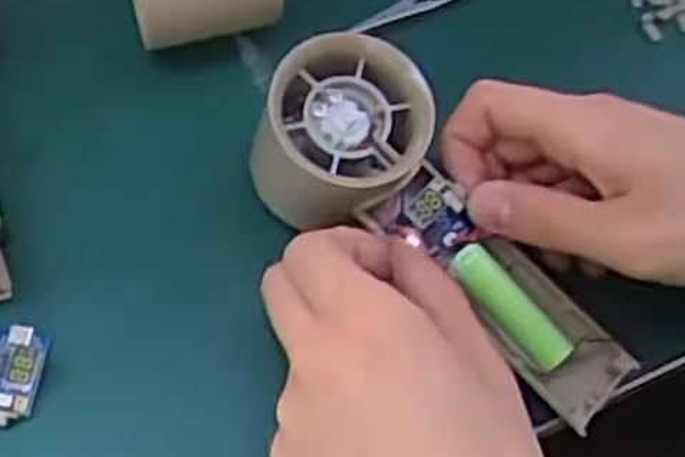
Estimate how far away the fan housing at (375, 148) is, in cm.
37.3
